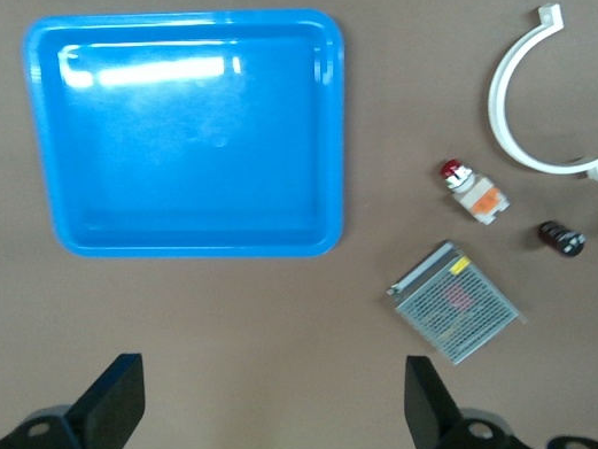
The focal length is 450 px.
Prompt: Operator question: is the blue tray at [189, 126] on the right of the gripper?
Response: no

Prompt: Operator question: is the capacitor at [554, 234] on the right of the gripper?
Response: yes

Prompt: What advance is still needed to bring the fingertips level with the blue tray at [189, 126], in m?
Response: 0.351 meters

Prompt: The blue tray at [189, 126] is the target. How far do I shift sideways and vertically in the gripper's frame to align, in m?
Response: 0.117 meters to the left, then 0.128 meters up

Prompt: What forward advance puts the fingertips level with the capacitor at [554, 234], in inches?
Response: 13.1 inches

